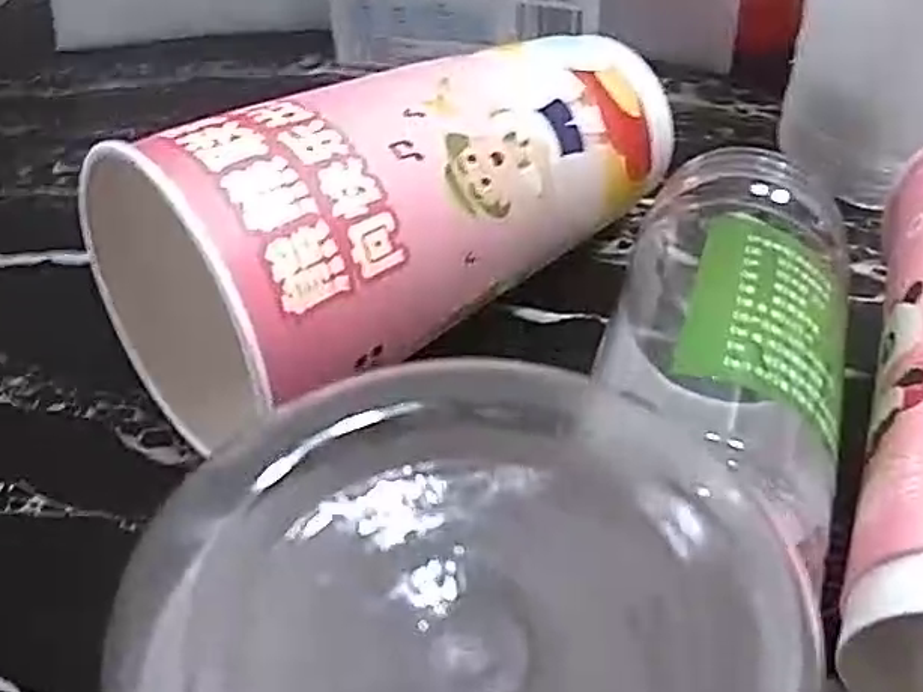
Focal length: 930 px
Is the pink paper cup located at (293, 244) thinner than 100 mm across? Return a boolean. true
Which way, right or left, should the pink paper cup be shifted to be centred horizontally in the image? right
